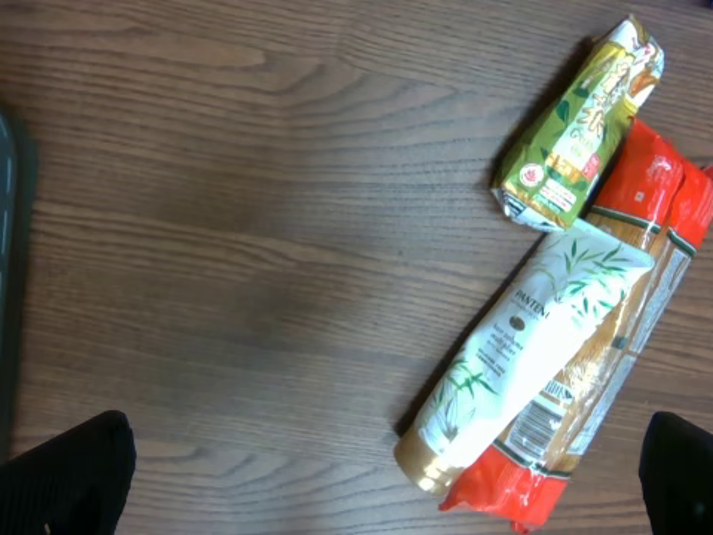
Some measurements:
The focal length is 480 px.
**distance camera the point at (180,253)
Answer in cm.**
Looks like 34.1 centimeters.

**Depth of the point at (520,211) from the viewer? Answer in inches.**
It's 12.5 inches away.

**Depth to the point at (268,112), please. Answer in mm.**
Approximately 329 millimeters.

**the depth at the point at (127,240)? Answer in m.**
Maybe 0.339 meters.

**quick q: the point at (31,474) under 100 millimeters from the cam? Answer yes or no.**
yes

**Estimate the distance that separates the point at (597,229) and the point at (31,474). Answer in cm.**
It comes to 32.3 centimeters.

